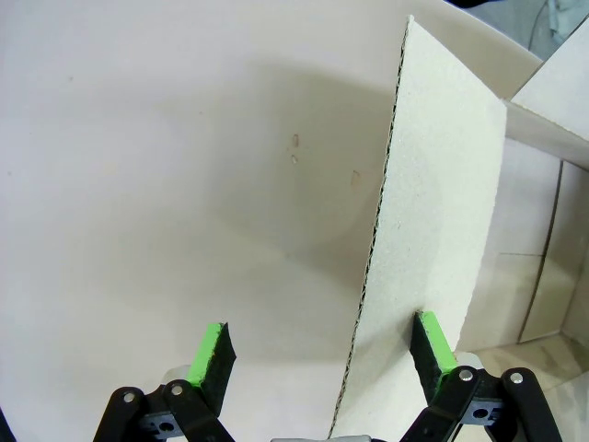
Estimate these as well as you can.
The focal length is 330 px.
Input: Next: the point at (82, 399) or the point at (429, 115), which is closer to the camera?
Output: The point at (429, 115).
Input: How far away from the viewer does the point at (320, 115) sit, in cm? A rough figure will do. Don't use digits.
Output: Twenty-five centimetres.
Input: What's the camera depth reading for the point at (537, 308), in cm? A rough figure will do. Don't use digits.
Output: Thirty-five centimetres.
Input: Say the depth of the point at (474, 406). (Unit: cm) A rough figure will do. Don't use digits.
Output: Eight centimetres.
